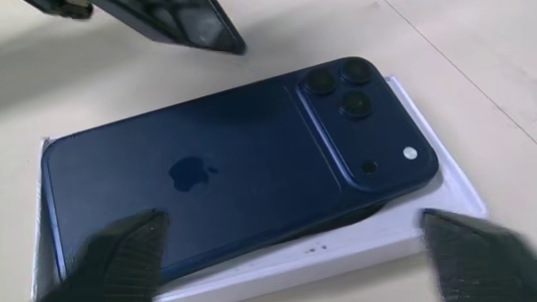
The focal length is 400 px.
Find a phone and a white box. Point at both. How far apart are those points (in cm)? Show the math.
Phone: pixel (254, 166), depth ≈ 17.2 cm
White box: pixel (245, 275), depth ≈ 15.5 cm
Difference across the image ≈ 4.4 cm
Depth difference = 17.2 − 15.5 = 1.7 cm
Distance = √(difference across the image² + depth difference²) = √(4.4² + 1.7²) = 4.7 cm
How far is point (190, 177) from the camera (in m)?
0.167
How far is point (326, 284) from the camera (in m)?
0.162
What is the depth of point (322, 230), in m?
0.166
